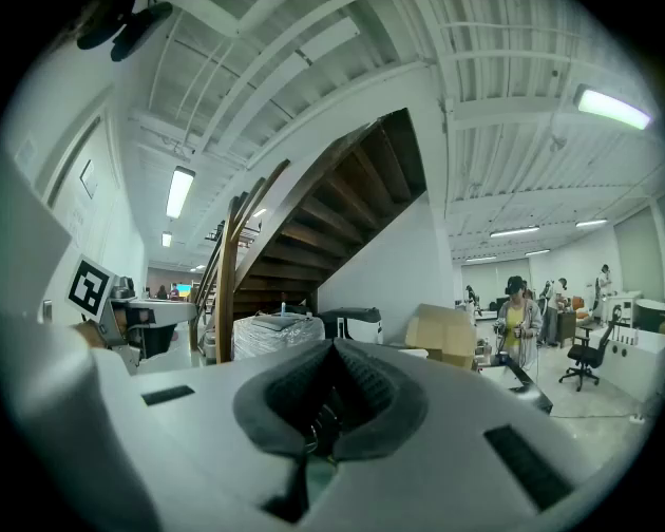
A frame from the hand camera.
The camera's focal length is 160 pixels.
Given point 329,235 and the wooden staircase near 344,205, the farther one from the lens is point 329,235.
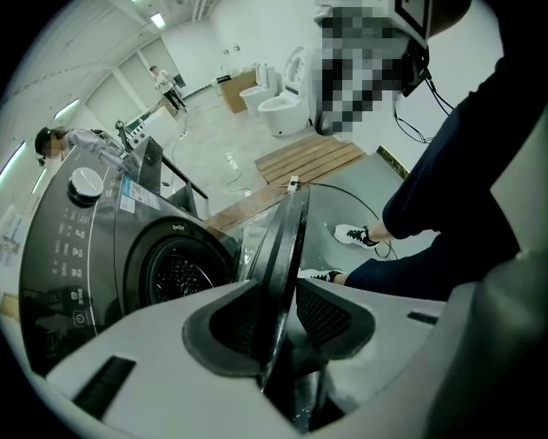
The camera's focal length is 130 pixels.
Given point 362,182 and point 302,168, the farther one from the lens is point 302,168.
